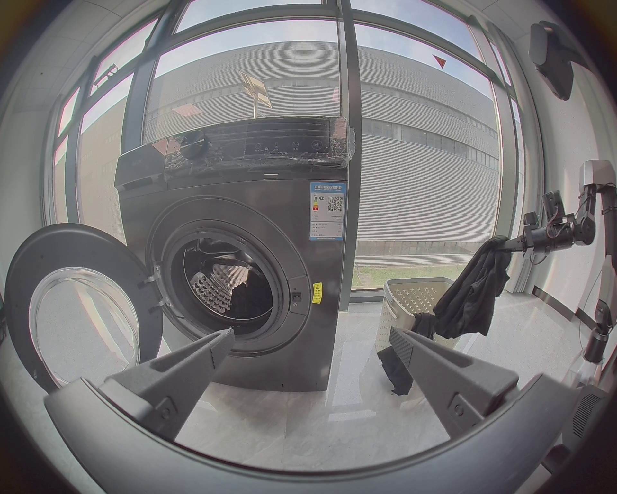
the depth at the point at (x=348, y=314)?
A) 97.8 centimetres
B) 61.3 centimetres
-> A) 97.8 centimetres
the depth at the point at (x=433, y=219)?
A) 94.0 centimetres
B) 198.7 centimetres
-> A) 94.0 centimetres
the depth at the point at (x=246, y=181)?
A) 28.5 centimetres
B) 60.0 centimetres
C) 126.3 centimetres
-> A) 28.5 centimetres
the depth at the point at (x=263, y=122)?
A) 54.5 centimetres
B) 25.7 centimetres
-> B) 25.7 centimetres
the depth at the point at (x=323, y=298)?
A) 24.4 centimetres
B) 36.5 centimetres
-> B) 36.5 centimetres
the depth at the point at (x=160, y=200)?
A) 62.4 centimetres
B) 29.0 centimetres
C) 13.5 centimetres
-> B) 29.0 centimetres
